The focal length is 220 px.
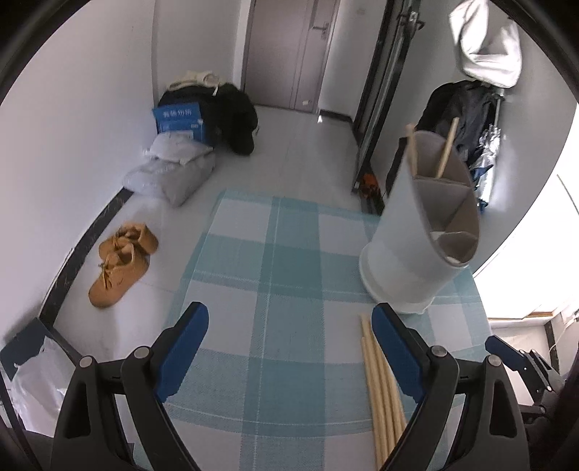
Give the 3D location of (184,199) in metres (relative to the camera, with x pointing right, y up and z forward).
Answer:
(-0.458, 0.210, 0.888)

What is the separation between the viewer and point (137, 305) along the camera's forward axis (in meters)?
0.579

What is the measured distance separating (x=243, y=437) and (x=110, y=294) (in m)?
0.668

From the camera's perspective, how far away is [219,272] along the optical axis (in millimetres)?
237

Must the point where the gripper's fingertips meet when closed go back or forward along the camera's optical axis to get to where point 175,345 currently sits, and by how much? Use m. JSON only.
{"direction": "back", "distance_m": 0.058}

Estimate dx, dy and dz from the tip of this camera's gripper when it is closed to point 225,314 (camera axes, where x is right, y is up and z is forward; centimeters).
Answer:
(-6.2, -3.1, 7.7)

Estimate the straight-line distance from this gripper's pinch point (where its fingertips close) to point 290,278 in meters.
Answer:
0.119

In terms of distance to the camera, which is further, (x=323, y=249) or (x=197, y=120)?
(x=197, y=120)

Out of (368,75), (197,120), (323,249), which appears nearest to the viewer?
(323,249)

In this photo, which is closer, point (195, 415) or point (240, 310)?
point (195, 415)

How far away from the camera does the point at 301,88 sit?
1909mm

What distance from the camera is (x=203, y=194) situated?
0.964 meters

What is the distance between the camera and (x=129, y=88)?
0.609 meters

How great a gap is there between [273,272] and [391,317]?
171 millimetres

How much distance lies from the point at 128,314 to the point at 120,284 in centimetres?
10.0

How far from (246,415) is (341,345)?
0.375 ft

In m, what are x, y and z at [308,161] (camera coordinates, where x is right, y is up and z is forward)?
(0.124, 0.531, 1.313)

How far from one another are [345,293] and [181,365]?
0.205 meters

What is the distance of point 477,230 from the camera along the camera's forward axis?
177mm

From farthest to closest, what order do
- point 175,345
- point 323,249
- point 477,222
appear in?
1. point 323,249
2. point 477,222
3. point 175,345

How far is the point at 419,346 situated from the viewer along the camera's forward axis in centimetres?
7.2

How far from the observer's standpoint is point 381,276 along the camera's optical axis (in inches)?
8.80

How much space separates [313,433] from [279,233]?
0.236m

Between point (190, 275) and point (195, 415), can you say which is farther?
point (190, 275)

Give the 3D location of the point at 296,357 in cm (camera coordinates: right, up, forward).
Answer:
(0.7, -10.2, 19.1)

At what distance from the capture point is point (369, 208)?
40.70 inches

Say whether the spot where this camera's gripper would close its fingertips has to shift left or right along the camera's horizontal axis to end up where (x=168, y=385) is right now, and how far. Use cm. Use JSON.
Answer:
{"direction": "left", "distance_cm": 4.3}
